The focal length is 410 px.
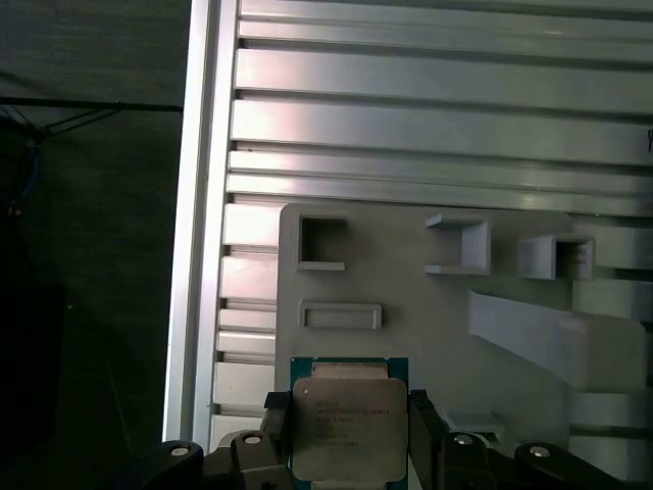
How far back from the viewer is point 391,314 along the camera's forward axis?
297 millimetres

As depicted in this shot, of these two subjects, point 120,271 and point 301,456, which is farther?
point 120,271

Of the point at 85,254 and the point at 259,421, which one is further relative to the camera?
the point at 85,254

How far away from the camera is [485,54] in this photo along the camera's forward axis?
12.15 inches

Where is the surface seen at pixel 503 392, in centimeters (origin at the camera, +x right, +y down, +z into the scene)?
(13.2, 10.5, 29.6)

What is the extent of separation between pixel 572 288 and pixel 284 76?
0.893ft

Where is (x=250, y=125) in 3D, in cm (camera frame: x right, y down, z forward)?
(-5.6, -9.4, 30.8)

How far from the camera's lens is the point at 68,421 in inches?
44.72

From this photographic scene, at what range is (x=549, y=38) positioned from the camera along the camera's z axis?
0.308m

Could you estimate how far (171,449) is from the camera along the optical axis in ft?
0.342

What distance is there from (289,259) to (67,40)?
131.5cm

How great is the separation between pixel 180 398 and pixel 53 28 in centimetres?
136.7

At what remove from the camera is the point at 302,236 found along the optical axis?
0.875ft

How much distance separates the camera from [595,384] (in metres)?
0.157

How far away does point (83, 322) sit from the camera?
44.99 inches

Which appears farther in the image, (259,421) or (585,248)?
(259,421)

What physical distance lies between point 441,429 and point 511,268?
20.5 centimetres

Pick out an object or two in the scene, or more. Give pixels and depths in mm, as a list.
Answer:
- cpu (347, 421): 150 mm
